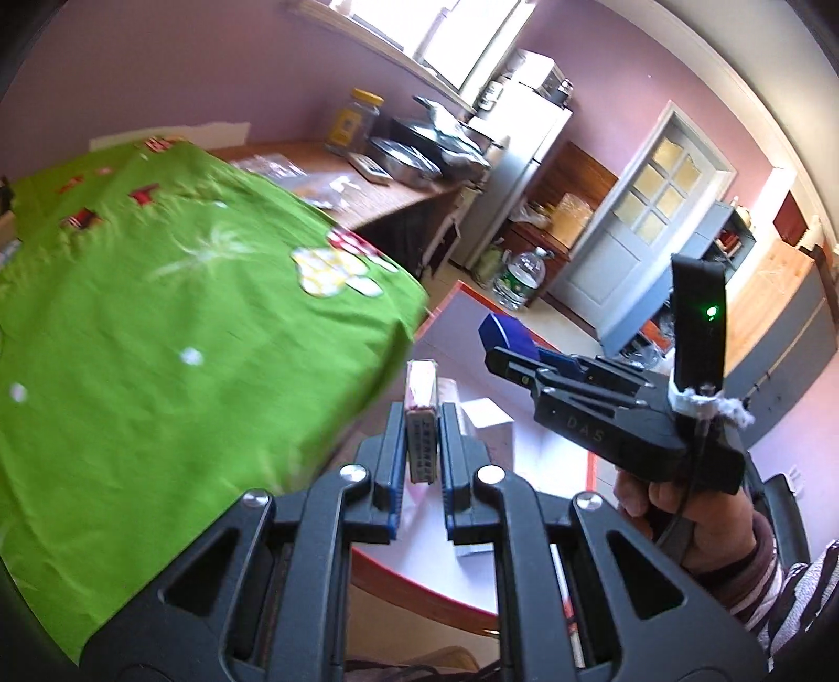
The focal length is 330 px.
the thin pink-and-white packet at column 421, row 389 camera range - 11 cm
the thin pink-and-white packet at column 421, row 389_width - 1 cm
